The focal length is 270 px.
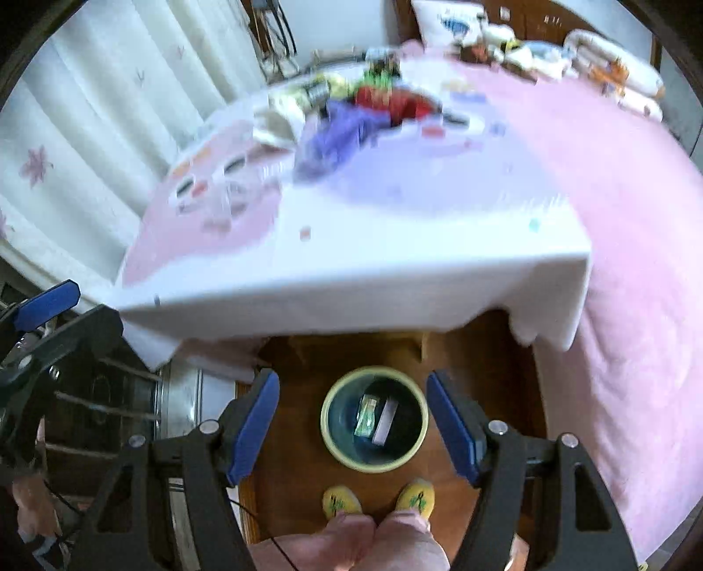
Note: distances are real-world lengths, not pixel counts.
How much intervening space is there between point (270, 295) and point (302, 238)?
66 mm

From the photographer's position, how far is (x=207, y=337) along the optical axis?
0.399 metres

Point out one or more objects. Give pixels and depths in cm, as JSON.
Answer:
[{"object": "round pale-rimmed dark bin", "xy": [375, 420], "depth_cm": 75.1}]

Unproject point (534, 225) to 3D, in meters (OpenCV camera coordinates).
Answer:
(0.180, -0.077, 0.214)

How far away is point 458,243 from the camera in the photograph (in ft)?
0.732

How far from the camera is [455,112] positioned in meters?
0.314

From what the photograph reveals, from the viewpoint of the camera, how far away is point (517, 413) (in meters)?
0.685

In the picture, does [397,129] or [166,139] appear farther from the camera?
[166,139]

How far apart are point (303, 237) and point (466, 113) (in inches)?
12.68

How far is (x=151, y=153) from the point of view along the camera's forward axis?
0.413m

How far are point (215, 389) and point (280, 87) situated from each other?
0.882m

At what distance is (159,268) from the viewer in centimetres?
30.6

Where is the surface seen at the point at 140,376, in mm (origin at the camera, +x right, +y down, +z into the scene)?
(-584, 205, 552)

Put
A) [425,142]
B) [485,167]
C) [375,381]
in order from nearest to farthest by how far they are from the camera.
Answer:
[485,167] < [425,142] < [375,381]

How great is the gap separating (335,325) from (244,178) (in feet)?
0.812

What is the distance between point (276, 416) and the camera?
83.5cm

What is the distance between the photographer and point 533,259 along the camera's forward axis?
0.206 m

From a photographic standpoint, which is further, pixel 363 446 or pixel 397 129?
pixel 363 446
